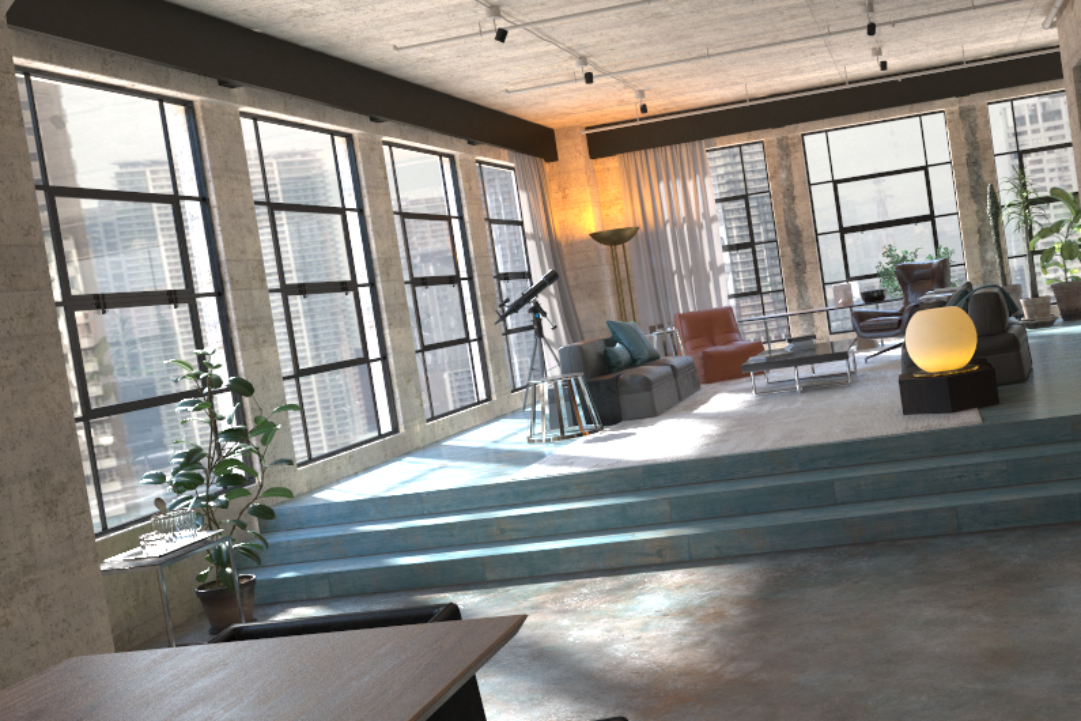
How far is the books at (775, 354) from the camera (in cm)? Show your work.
Edge pixels: (752, 359), (793, 355)
True size ≈ 35.8 cm
Size in pixels = sqrt((793 - 752)^2 + (359 - 355)^2) = 41 px
Focal length ≈ 1210 px
Distance from the camera = focal length * true size / size in pixels = 1210 * 35.8 / 41 = 1056.5 cm
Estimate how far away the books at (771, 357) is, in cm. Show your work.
Edge pixels: (748, 359), (793, 355)
True size ≈ 39.0 cm
Size in pixels = sqrt((793 - 748)^2 + (359 - 355)^2) = 45 px
Distance from the camera = focal length * true size / size in pixels = 1210 * 39.0 / 45 = 1048.7 cm
